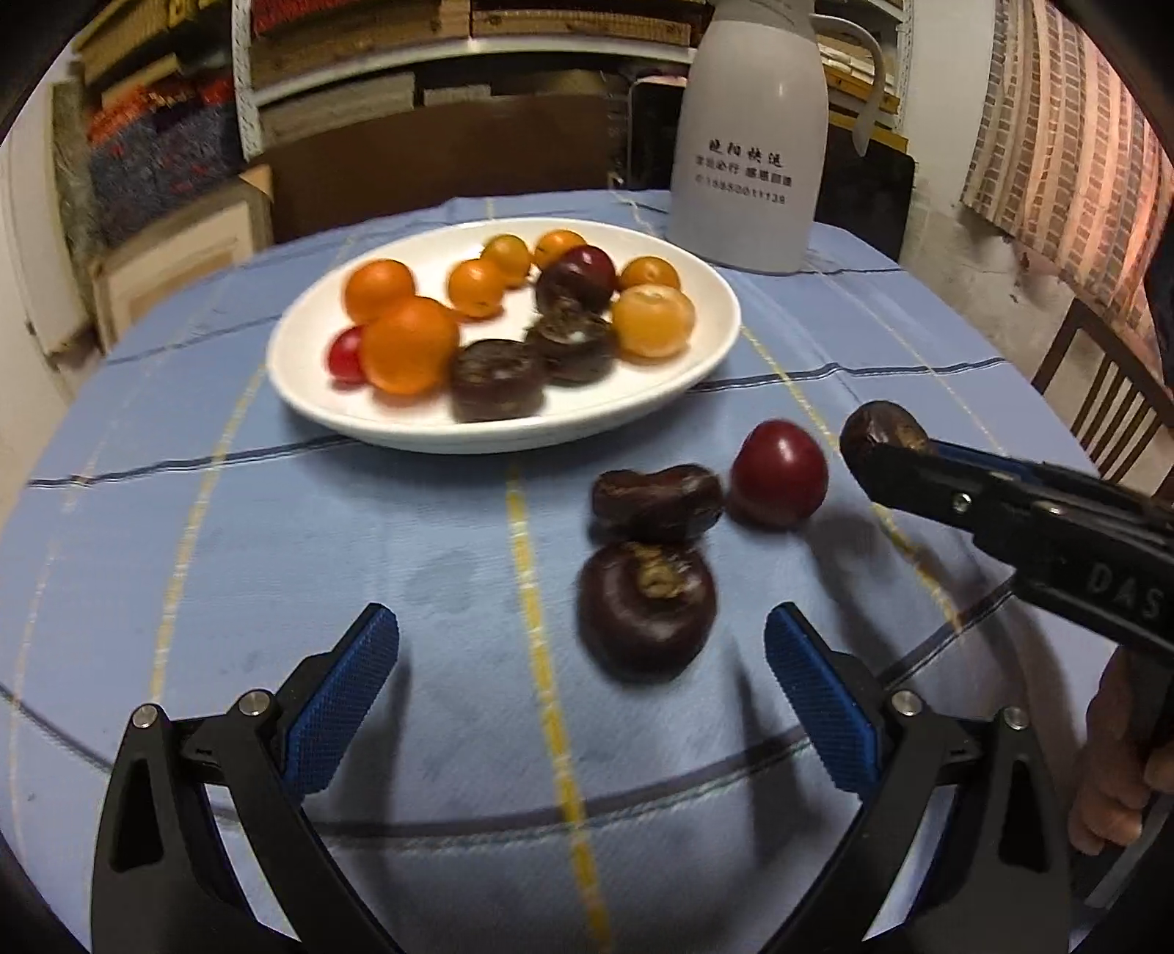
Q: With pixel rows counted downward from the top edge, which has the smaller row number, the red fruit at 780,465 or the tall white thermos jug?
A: the tall white thermos jug
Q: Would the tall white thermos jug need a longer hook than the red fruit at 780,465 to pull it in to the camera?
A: yes
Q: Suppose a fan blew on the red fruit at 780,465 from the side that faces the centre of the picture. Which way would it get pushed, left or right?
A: right
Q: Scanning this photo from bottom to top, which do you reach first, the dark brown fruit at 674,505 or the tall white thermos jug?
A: the dark brown fruit
